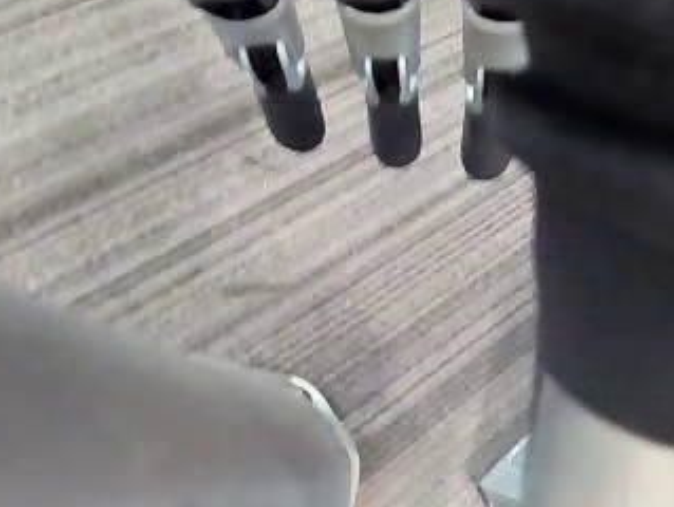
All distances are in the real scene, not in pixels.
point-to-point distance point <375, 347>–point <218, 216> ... 16.1 centimeters
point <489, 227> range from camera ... 57.5 centimeters
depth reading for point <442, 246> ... 56.3 centimeters
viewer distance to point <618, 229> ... 5.0 centimeters
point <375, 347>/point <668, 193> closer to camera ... Point <668, 193>
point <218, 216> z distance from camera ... 52.4 centimeters
